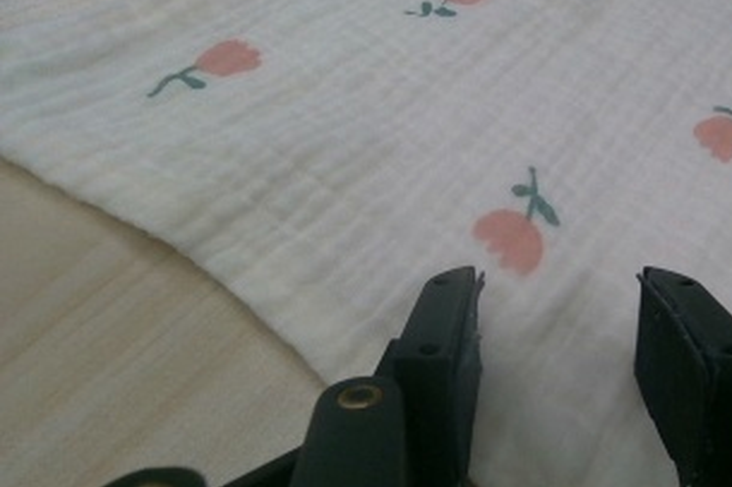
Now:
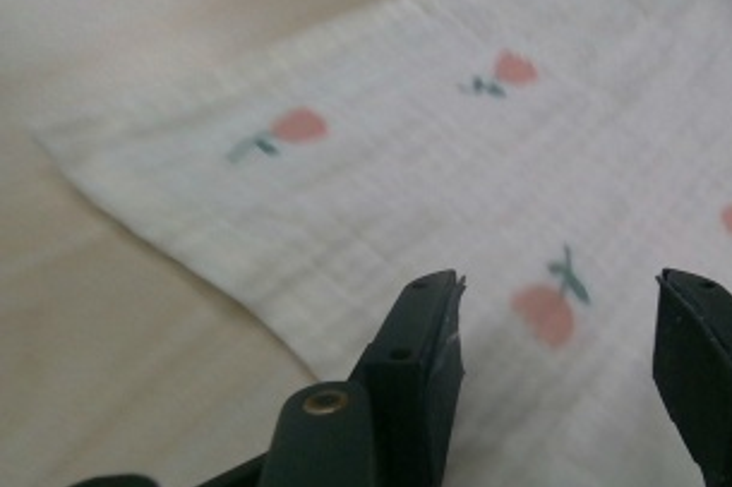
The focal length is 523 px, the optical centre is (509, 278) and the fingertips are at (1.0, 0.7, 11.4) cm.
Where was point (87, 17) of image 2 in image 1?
out of view
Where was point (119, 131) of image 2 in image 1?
[15, 68]
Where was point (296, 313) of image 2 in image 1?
[233, 251]
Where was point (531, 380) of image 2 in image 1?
[501, 312]
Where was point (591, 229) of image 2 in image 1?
[557, 148]
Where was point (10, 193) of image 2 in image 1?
out of view
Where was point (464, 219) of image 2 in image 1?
[418, 145]
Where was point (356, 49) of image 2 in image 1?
out of view
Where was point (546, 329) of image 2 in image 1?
[513, 256]
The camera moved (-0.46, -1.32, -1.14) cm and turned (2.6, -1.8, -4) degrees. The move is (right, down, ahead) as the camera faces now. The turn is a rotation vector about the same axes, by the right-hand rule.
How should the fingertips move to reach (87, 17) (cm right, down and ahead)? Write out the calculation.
Match in image 1: out of view, so can't triangulate
Depth by eye: about 16.6 cm
Right of the camera: about -13.5 cm
Down from the camera: about -8.4 cm
Offset = (right, down, depth) - fingertips = (-13.5, -8.4, 16.6) - (1.0, 0.7, 11.4) = (-14.5, -9.1, 5.2) cm
Between the fingers? no
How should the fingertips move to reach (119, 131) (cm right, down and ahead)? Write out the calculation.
Match in image 1: (15, 68)
Lens distortion: small
Without the rotation = (15, 68) rotated by (-2.6, 1.8, 4) degrees = (68, 69)
Disparity in y = 69 - 131 = -62 px
Pixels from centre = 69 - 278 = -209 px
Depth = (focal length * move down - pixels from centre * move ahead) / disparity = (523 * (-1.32) - (-209) * (-1.14)) / (-62) = (-690.36 - 238.26) / (-62) = -928.62 / (-62) = 15.0 cm
Right of the camera = (x - centre x) * depth / focal length = (119 - 509) * 15.0 / 523 = -11.2 cm
Down from the camera = (y - centre y) * depth / focal length = (131 - 278) * 15.0 / 523 = -4.2 cm
Offset = (right, down, depth) - fingertips = (-11.2, -4.2, 15.0) - (1.0, 0.7, 11.4) = (-12.2, -4.9, 3.6) cm
Between the fingers? no
